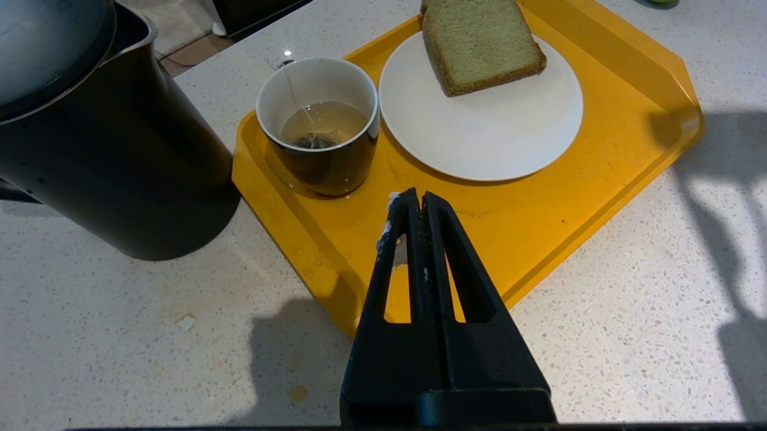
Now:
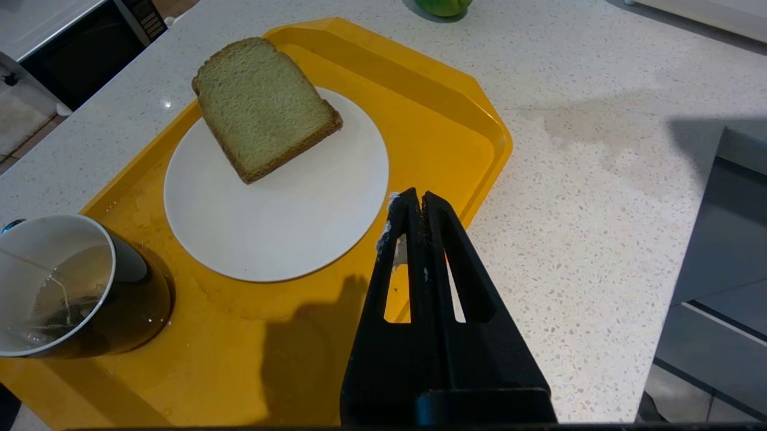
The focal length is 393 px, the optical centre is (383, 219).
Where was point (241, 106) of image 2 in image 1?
[462, 28]
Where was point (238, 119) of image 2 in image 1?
[458, 38]
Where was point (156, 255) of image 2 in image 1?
hidden
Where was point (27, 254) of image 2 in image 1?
[297, 86]
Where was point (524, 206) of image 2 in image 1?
[700, 188]
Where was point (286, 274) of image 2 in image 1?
[469, 178]
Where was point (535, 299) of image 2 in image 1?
[695, 269]
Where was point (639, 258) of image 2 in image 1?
out of view
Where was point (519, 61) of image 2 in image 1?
[723, 59]
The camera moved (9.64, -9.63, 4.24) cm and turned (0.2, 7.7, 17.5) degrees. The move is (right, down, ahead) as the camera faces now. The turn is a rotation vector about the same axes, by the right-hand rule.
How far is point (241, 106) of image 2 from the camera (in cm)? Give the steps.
Match in image 1: (462, 28)
Lens distortion: small
Corrected for the turn = (462, 28) rotated by (-0.2, -7.7, -17.5) degrees = (349, 24)
Parallax in x = 349 - 241 = 108 px
Pixels from centre = 349 - 383 = -34 px
Depth = (focal length * move right - pixels from centre * move ahead) / parallax = (393 * 9.64 - (-34) * 4.24) / 108 = (3788.52 - (-144.16)) / 108 = 3932.68 / 108 = 36.4 cm
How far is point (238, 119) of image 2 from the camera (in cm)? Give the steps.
Match in image 1: (458, 38)
Lens distortion: small
Corrected for the turn = (458, 38) rotated by (-0.2, -7.7, -17.5) degrees = (348, 35)
Parallax in x = 348 - 238 = 110 px
Pixels from centre = 348 - 383 = -35 px
Depth = (focal length * move right - pixels from centre * move ahead) / parallax = (393 * 9.64 - (-35) * 4.24) / 110 = (3788.52 - (-148.4)) / 110 = 3936.92 / 110 = 35.8 cm
